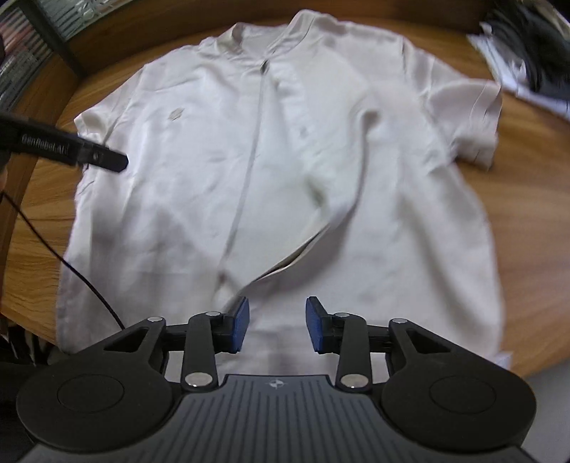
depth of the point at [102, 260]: 26.0 cm.
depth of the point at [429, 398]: 4.6 cm.
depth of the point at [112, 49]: 40.3 cm.
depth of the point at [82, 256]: 26.8 cm.
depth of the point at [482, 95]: 24.6 cm.
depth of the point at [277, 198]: 25.0 cm.
